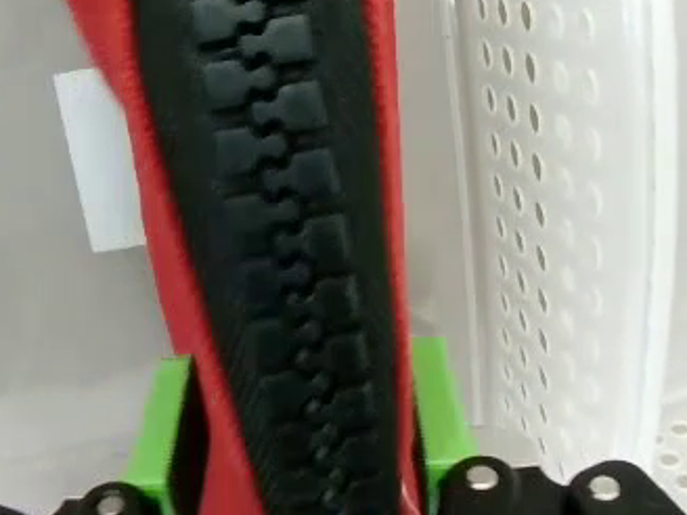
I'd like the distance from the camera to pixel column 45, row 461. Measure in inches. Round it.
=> roughly 9 inches
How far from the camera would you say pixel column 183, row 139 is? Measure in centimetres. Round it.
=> roughly 9 centimetres
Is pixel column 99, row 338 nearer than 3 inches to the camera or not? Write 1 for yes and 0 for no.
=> 0
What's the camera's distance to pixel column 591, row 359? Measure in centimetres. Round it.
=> roughly 17 centimetres
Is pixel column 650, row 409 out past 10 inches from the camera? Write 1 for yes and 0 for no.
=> 0
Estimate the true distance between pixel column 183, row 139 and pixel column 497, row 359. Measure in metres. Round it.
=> roughly 0.16 metres
